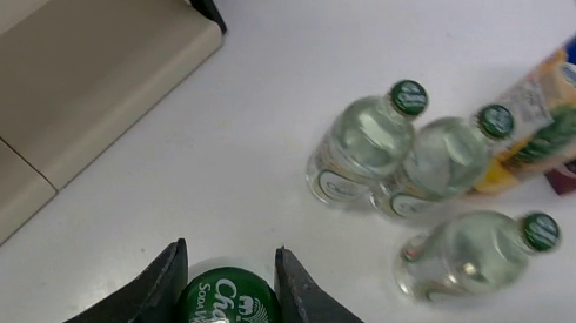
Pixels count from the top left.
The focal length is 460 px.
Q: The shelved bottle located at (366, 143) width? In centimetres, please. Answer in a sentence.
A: The width across the shelved bottle located at (366, 143) works out to 6.0 cm.
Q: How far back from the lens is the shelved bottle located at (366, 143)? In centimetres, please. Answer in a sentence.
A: Along the camera's viewing axis, the shelved bottle located at (366, 143) is 35.0 cm out.
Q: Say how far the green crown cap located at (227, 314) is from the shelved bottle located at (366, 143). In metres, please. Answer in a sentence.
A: The Euclidean distance from the green crown cap located at (227, 314) to the shelved bottle located at (366, 143) measures 0.263 m.
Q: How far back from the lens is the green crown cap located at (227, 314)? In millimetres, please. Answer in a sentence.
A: Measured from the camera, the green crown cap located at (227, 314) is 114 mm away.
